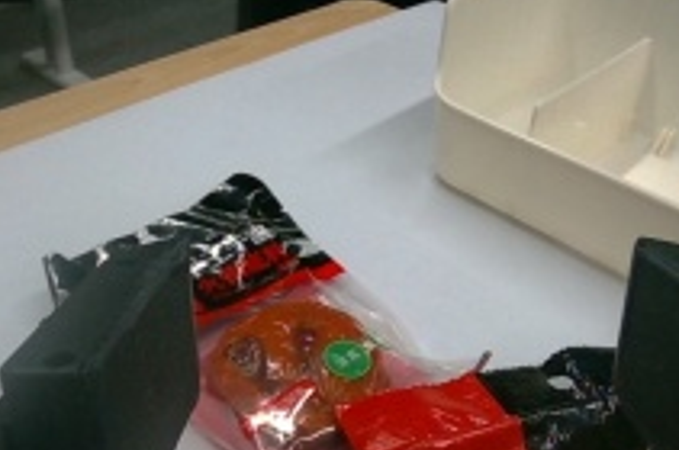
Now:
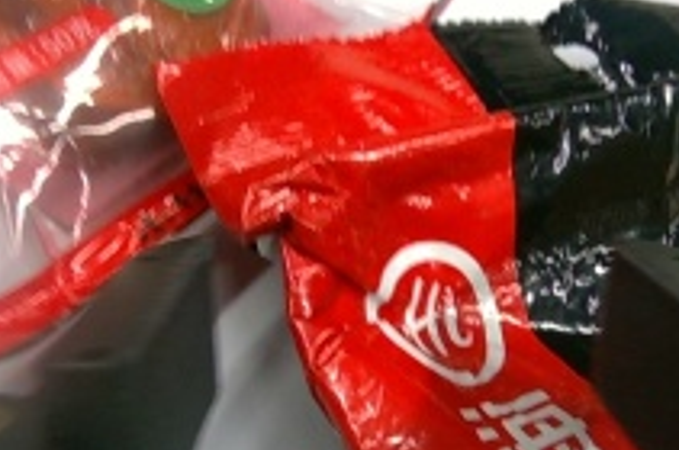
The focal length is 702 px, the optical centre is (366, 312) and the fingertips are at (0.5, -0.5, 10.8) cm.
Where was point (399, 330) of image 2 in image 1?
out of view
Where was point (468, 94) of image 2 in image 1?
[497, 408]
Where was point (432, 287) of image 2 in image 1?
out of view
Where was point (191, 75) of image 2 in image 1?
[353, 408]
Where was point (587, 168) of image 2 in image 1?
[570, 442]
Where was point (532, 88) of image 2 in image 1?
[534, 401]
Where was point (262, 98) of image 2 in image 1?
[388, 417]
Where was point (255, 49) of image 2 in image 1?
[383, 394]
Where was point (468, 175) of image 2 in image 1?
[499, 449]
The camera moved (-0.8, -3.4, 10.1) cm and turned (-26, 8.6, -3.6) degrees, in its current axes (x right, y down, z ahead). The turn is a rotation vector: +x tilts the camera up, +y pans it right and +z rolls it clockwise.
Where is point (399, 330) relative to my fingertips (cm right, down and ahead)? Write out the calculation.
Same point in image 1: out of view, so can't triangulate
Depth by eye: about 10.9 cm
Right of the camera = (x - centre x) * depth / focal length = (399 - 366) * 10.9 / 702 = 0.5 cm
Down from the camera = (y - centre y) * depth / focal length = (330 - 312) * 10.9 / 702 = 0.3 cm
From the fingertips = (right, down, depth) - fingertips = (0.5, 0.3, 10.9) - (0.5, -0.5, 10.8) = (0.0, 0.8, 0.1) cm
Between the fingers? yes
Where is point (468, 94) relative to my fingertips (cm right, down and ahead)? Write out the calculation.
Same point in image 1: (497, 408)
Lens distortion: small
Corrected for the turn = (497, 408) rotated by (26, -8.6, 3.6) degrees = (395, 87)
Disparity in x = 395 - 468 = -73 px
Pixels from centre = 395 - 366 = 29 px
Depth = (focal length * move right - pixels from centre * move ahead) / disparity = (702 * (-0.8) - 29 * 10.1) / (-73) = (-561.6 - 292.9) / (-73) = -854.5 / (-73) = 11.7 cm
Right of the camera = (x - centre x) * depth / focal length = (468 - 366) * 11.7 / 702 = 1.7 cm
Down from the camera = (y - centre y) * depth / focal length = (94 - 312) * 11.7 / 702 = -3.6 cm
From the fingertips = (right, down, depth) - fingertips = (1.7, -3.6, 11.7) - (0.5, -0.5, 10.8) = (1.2, -3.1, 0.9) cm
Between the fingers? no
